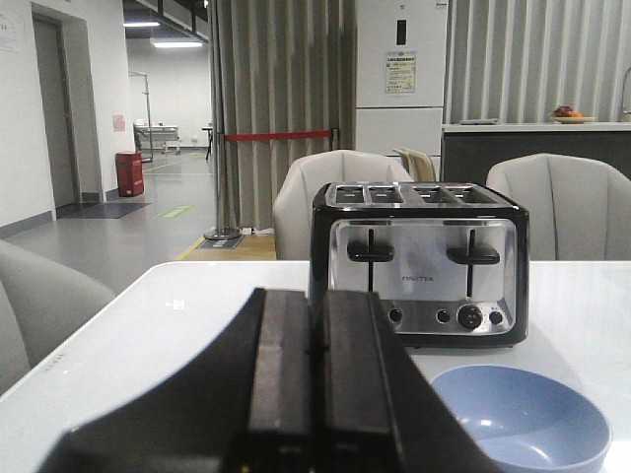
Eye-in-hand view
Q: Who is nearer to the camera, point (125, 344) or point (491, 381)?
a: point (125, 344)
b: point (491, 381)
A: b
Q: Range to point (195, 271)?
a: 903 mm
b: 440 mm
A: a
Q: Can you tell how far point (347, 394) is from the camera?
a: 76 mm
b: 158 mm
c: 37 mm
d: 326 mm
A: a
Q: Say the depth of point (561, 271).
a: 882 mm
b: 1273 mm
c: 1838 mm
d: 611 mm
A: a
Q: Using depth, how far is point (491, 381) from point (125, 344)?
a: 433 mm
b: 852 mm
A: a
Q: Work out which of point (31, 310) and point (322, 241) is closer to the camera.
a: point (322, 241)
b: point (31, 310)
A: a
